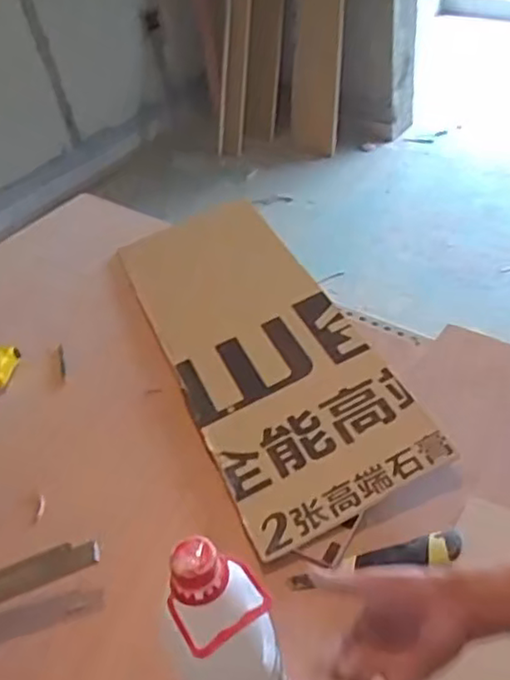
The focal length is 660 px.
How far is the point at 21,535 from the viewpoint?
0.923 m

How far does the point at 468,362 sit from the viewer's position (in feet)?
3.199

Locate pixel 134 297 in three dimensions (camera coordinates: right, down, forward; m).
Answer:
(-0.199, -0.071, 1.141)

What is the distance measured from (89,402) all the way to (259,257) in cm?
35.7

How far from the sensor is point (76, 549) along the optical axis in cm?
75.0

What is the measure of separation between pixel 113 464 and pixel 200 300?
0.294 meters

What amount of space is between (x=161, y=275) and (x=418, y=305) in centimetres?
125.6

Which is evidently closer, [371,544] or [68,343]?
[371,544]

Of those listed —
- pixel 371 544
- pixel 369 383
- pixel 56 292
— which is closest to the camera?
pixel 371 544

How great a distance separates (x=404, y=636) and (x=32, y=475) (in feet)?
1.985

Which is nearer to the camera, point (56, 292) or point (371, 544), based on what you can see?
point (371, 544)

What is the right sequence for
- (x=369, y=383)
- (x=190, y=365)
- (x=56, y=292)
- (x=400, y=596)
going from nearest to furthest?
(x=400, y=596) → (x=369, y=383) → (x=190, y=365) → (x=56, y=292)

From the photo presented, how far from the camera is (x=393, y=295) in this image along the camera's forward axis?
2209 millimetres

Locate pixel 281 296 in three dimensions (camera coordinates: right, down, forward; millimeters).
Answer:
(46, -69, 1055)

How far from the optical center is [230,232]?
1.171m

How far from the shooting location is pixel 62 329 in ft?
3.657

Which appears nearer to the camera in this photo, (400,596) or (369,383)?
(400,596)

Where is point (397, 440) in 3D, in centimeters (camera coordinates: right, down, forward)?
(18.4, 12.9, 82.9)

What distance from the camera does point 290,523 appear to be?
79.2 cm

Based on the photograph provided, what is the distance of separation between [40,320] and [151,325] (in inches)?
7.37

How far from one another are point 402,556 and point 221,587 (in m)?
0.346

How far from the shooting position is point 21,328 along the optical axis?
1.102 meters

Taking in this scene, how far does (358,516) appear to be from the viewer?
0.786m
